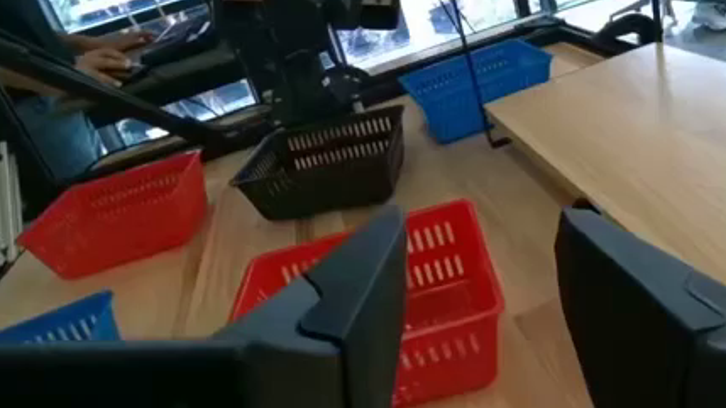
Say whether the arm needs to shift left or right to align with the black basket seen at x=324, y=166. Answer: Left
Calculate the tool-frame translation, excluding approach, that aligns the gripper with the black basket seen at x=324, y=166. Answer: 0.109 m to the left; 0.146 m down
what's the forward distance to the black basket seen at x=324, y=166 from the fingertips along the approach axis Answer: About 0.356 m
